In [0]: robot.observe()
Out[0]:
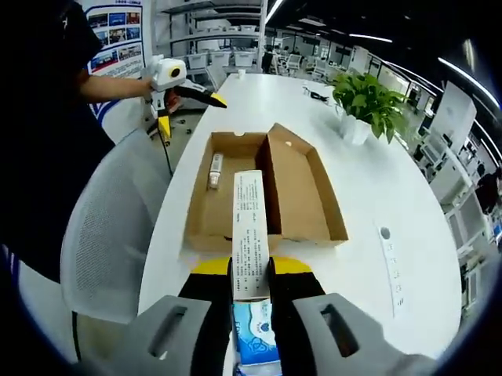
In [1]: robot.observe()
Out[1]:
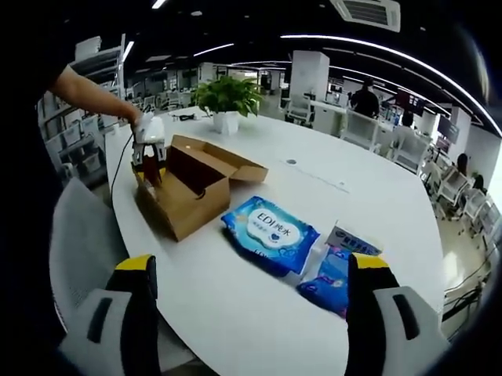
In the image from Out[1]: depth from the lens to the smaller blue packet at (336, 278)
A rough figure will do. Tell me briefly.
About 20 cm from the camera.
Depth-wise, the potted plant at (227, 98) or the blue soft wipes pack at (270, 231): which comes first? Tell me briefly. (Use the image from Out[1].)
The blue soft wipes pack.
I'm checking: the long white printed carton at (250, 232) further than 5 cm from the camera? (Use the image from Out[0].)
yep
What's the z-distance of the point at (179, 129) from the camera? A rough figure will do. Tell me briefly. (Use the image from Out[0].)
About 194 cm from the camera.
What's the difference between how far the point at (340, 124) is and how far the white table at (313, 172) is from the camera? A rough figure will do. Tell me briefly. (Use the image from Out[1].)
249 cm, approximately.
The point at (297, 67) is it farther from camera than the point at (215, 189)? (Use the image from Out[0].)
yep
